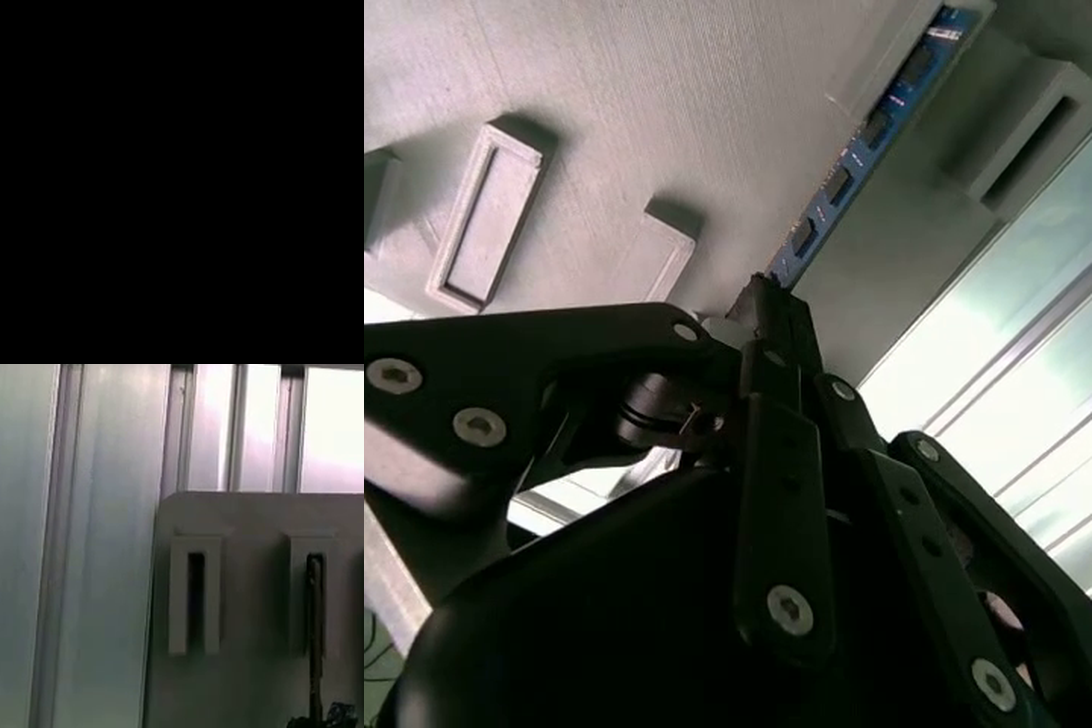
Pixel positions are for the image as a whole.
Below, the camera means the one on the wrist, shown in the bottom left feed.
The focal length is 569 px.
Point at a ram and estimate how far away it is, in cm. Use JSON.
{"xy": [313, 621], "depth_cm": 16.0}
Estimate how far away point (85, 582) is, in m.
0.19
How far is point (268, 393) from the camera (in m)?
0.20
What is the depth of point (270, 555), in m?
0.19
